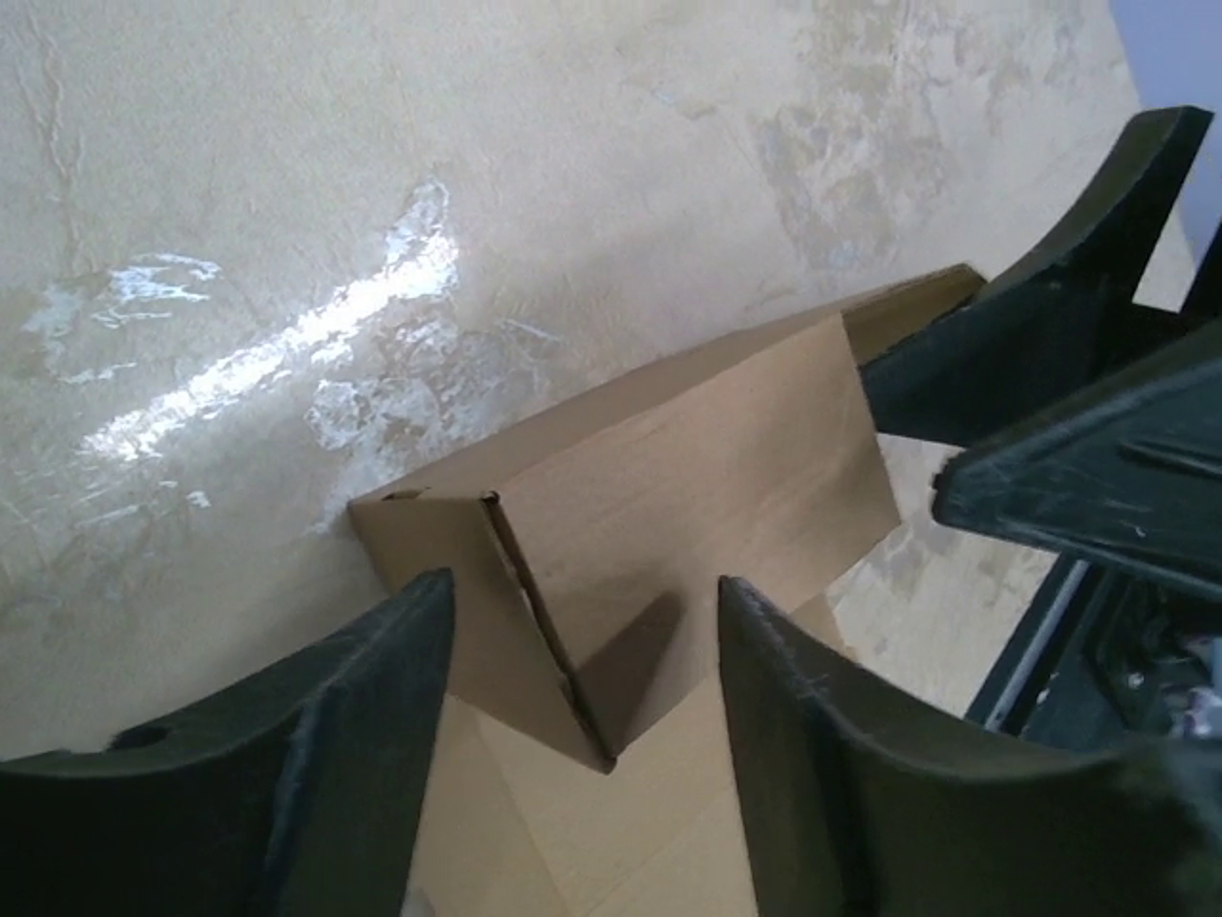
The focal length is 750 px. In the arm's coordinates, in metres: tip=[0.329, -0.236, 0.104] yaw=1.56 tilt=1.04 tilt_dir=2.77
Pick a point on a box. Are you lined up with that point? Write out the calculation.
Box: pixel (587, 526)
Where the gripper would land if lowered vertically: (582, 587)
Gap right in the picture: about -0.002 m
Gap up in the picture: about 0.012 m
Picture right, in the arm's axes = (cos(yaw), sin(yaw)) = (cos(1.56), sin(1.56)) = (0.011, 1.000)
Picture up, in the arm's axes = (-sin(yaw), cos(yaw)) = (-1.000, 0.011)
Move = gap right * picture right + gap up * picture up = -0.002 * (0.011, 1.000) + 0.012 * (-1.000, 0.011) = (-0.012, -0.002) m
Target = tip + move = (0.329, -0.236) + (-0.012, -0.002) = (0.317, -0.238) m
Length of the move = sqrt((-0.012)^2 + (-0.002)^2) = 0.012 m
Lined up (within 0.02 m)? 0.012 < 0.02, so yes
